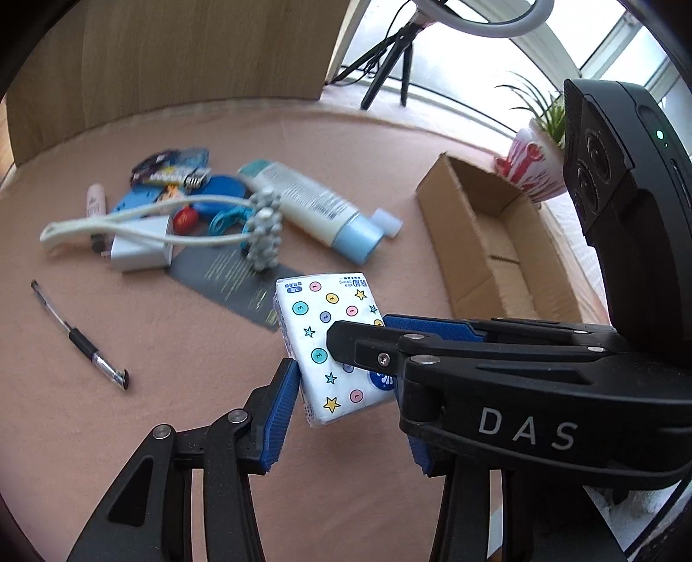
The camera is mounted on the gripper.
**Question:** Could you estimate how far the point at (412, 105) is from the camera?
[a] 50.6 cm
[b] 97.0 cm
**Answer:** a

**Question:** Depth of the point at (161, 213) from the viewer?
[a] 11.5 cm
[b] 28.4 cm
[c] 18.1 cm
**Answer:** c

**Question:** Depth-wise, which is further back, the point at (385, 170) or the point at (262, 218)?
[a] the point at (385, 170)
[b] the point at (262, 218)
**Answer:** a

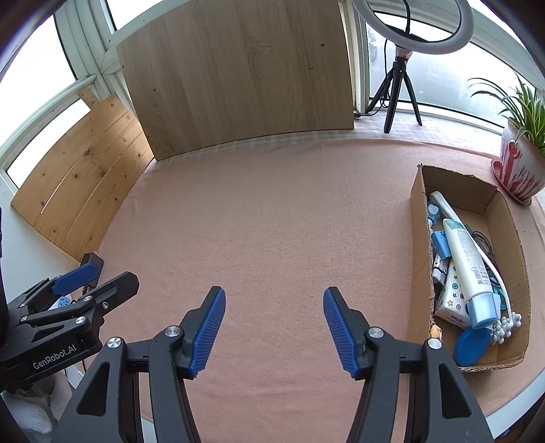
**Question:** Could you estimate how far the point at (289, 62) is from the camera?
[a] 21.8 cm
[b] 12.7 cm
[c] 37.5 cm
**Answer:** c

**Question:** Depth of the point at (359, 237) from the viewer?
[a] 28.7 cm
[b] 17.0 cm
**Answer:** a

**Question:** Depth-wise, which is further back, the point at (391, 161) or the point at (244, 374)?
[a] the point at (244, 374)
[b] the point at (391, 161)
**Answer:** b

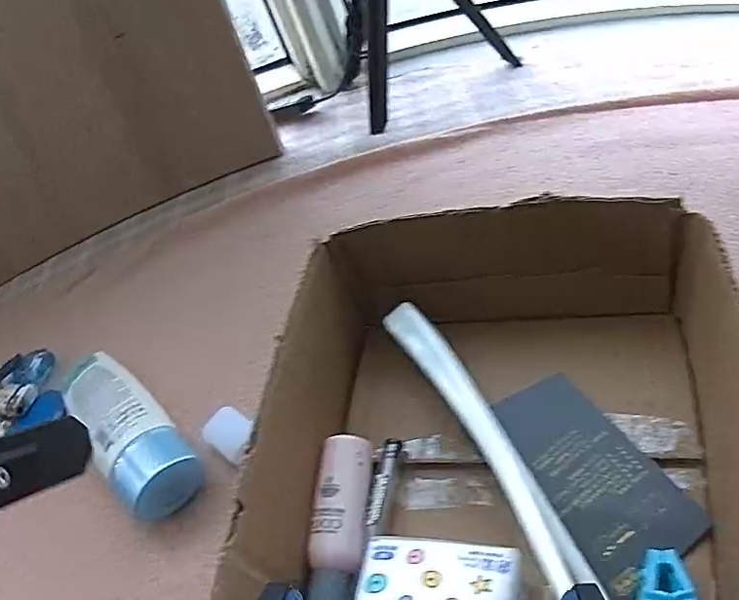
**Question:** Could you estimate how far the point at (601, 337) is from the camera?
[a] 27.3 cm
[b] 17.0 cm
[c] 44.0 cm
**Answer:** a

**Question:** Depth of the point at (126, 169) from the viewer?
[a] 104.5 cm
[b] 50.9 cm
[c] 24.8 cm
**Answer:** b

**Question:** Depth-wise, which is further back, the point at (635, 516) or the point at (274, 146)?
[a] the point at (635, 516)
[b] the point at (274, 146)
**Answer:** b

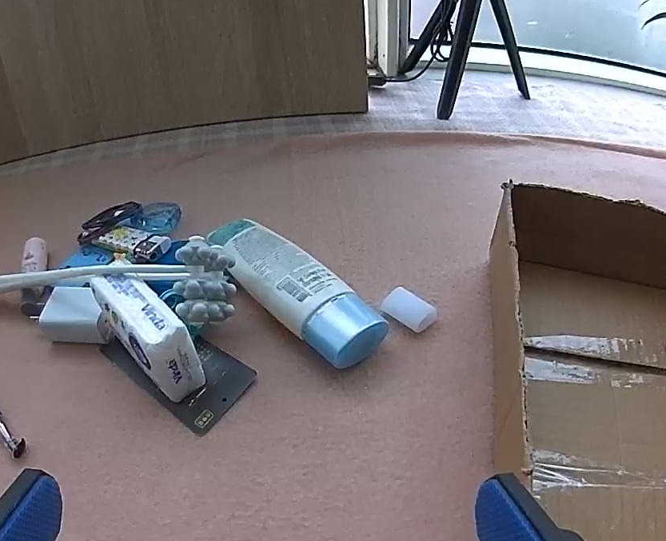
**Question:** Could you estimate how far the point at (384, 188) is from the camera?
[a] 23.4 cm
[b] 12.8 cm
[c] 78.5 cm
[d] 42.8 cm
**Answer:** d

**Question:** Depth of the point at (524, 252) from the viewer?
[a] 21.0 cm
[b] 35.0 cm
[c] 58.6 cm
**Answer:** b

